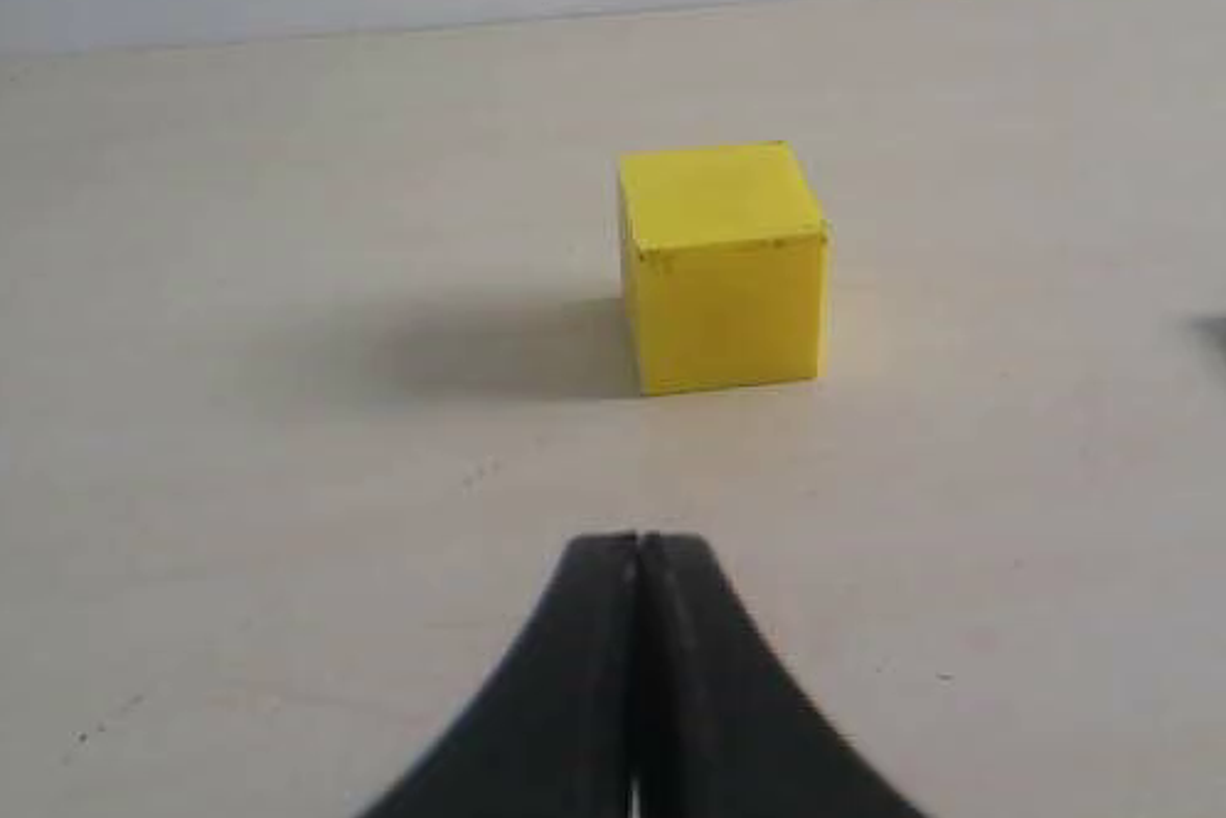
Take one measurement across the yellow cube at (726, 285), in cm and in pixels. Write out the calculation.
Real size ≈ 8.0 cm
Opposite edges: (715, 149), (735, 385)
Size in pixels = √((735 − 715)² + (385 − 149)²) = 237 px
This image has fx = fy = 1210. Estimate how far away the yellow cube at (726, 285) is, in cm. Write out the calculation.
Distance from the camera = focal length × real size ÷ size in pixels = 1210 × 8.0 ÷ 237 = 40.8 cm
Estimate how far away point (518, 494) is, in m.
0.370
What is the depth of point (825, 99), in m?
0.571
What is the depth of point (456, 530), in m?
0.360
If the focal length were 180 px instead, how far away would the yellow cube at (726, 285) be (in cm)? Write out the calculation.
Distance from the camera = focal length × real size ÷ size in pixels = 180 × 8.0 ÷ 237 = 6.1 cm
